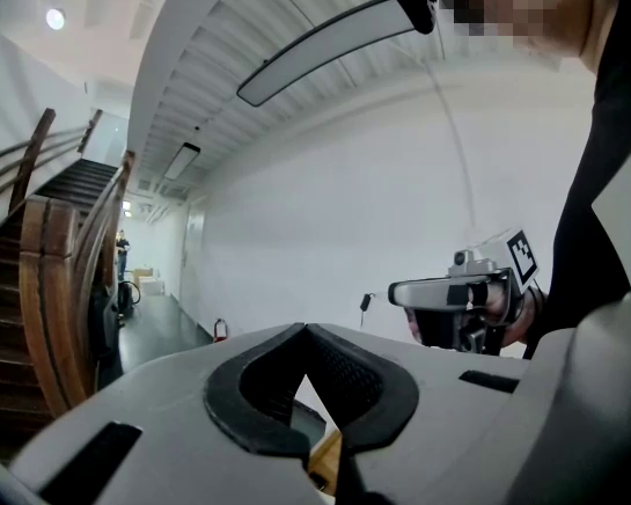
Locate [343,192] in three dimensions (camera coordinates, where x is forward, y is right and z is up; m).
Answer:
(1.106, 0.186, 0.390)

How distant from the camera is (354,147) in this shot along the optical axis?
3.517 ft

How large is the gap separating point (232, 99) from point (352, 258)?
1.808 meters

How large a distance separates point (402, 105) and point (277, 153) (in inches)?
46.08

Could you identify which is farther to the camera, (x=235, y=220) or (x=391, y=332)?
(x=235, y=220)

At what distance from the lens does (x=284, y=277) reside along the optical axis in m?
1.336

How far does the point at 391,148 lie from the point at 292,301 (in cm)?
123.0

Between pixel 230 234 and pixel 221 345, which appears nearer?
pixel 221 345

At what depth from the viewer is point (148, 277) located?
10.193 ft

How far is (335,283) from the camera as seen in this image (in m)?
1.089

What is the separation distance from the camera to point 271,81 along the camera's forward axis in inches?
30.58

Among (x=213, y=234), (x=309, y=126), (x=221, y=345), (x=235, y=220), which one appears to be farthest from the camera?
(x=213, y=234)

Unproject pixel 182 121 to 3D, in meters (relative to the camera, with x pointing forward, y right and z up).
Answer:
(1.360, -1.512, 1.496)

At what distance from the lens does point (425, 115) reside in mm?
801

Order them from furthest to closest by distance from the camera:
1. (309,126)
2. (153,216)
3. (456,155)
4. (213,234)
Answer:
(153,216) → (213,234) → (309,126) → (456,155)

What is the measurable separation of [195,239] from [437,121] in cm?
340.0

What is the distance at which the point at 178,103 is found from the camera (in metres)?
1.102

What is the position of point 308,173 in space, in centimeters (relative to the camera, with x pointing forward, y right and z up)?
(128.9, -4.9, 62.3)

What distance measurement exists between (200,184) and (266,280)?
266.0cm

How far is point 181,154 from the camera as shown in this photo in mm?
1547

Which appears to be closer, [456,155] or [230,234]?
[456,155]

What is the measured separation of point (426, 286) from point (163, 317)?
3511 mm

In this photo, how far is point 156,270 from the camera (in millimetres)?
3355
